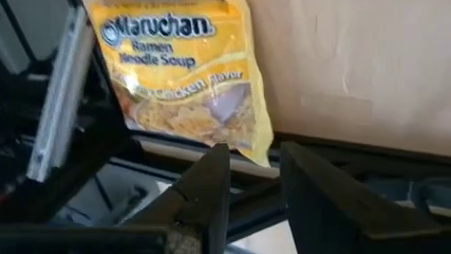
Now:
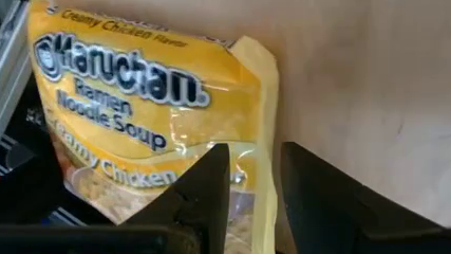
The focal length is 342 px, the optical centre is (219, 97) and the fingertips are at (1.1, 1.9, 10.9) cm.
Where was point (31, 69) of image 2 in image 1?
[97, 47]
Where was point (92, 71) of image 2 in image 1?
[143, 32]
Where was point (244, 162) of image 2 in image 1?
[240, 64]
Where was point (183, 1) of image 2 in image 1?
out of view
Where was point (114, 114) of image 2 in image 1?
[161, 55]
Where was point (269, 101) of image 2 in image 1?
[247, 22]
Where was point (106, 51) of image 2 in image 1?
[151, 17]
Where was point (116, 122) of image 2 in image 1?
[163, 59]
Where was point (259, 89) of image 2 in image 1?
[241, 17]
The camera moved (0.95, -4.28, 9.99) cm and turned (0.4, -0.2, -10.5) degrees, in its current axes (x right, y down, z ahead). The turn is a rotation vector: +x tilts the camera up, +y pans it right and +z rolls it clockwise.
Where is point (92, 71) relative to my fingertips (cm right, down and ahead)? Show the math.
Match in image 1: (143, 32)
Lens distortion: small
With the camera's turn undone = (143, 32) rotated by (-0.4, 0.2, 10.5) degrees = (157, 22)
Parallax in x = 157 - 92 = 65 px
Pixels from centre = 157 - 219 = -62 px
Depth = (focal length · move right - pixels from centre · move ahead) / parallax = (342 · 0.95 - (-62) · 9.99) / 65 = (324.9 - (-619.38)) / 65 = 944.28 / 65 = 14.5 cm
Right of the camera = (x - centre x) · depth / focal length = (92 - 219) · 14.5 / 342 = -5.4 cm
Down from the camera = (y - centre y) · depth / focal length = (71 - 97) · 14.5 / 342 = -1.1 cm
From the fingertips = (right, down, depth) - fingertips = (-5.4, -1.1, 14.5) - (1.1, 1.9, 10.9) = (-6.5, -3.0, 3.6) cm
Would the fingertips close on that exact spot? no
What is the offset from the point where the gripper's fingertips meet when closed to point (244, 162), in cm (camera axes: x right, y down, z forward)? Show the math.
Match in image 1: (240, 64)
Lens distortion: small
With the camera's turn undone = (240, 64) rotated by (-0.4, 0.2, 10.5) degrees = (247, 71)
Parallax in y = 71 - 162 = -91 px
Pixels from centre = 71 - 97 = -26 px
Depth = (focal length · move down - pixels from centre · move ahead) / parallax = (342 · (-4.28) - (-26) · 9.99) / (-91) = (-1463.76 - (-259.74)) / (-91) = -1204.02 / (-91) = 13.2 cm
Right of the camera = (x - centre x) · depth / focal length = (244 - 219) · 13.2 / 342 = 1.0 cm
Down from the camera = (y - centre y) · depth / focal length = (162 - 97) · 13.2 / 342 = 2.5 cm
From the fingertips = (right, down, depth) - fingertips = (1.0, 2.5, 13.2) - (1.1, 1.9, 10.9) = (-0.1, 0.6, 2.3) cm
Would the fingertips close on that exact spot? no
